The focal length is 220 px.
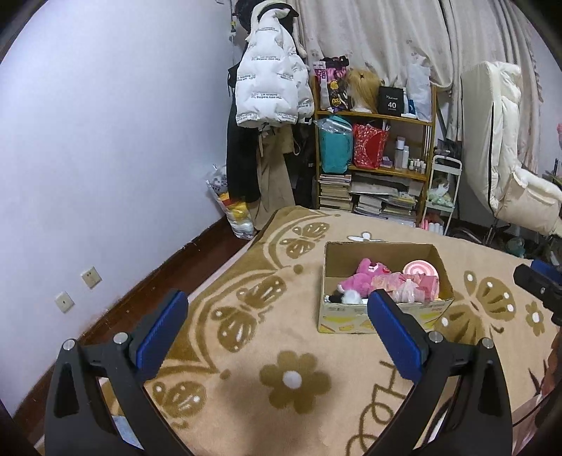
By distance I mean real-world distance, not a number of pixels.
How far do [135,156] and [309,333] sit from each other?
3.488 ft

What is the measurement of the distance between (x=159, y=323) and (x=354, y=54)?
152.3cm

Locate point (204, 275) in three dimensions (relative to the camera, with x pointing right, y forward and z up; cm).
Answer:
(-44.0, 122.4, -27.7)

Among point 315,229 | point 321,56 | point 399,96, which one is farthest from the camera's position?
point 321,56

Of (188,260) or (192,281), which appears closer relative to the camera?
(192,281)

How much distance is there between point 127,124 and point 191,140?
425 mm

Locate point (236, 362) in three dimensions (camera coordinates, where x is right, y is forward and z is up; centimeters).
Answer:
(-7.5, 33.4, -24.2)

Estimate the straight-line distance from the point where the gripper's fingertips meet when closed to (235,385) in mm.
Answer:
286

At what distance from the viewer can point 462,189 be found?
110.1 centimetres

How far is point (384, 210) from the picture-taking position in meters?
1.267

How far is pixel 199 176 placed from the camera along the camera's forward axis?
1.249 m

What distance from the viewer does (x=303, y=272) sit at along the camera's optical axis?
0.512 m

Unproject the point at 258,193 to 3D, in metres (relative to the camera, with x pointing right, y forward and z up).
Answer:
(-0.118, 1.293, 0.216)

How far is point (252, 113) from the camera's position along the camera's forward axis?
845 mm

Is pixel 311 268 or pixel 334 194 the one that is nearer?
pixel 311 268

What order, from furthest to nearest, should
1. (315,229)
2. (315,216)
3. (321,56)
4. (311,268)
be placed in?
(321,56), (315,216), (315,229), (311,268)

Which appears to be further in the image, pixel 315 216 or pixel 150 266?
pixel 150 266

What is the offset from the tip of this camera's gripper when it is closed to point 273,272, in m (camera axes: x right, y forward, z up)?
(-0.012, 0.405, -0.073)

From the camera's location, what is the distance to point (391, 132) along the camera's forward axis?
1154mm

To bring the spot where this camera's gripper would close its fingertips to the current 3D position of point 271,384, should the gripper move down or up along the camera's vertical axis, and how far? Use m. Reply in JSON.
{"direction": "down", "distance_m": 0.223}

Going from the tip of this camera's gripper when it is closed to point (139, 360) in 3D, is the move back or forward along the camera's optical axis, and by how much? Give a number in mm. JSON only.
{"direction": "back", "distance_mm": 77}

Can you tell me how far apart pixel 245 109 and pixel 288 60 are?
0.370 metres

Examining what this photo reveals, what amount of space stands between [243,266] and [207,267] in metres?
0.806

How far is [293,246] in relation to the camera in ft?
2.038

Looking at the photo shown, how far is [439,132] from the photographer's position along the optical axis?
3.397 feet

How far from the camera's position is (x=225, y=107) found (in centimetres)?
126.2

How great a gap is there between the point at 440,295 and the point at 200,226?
1339 mm
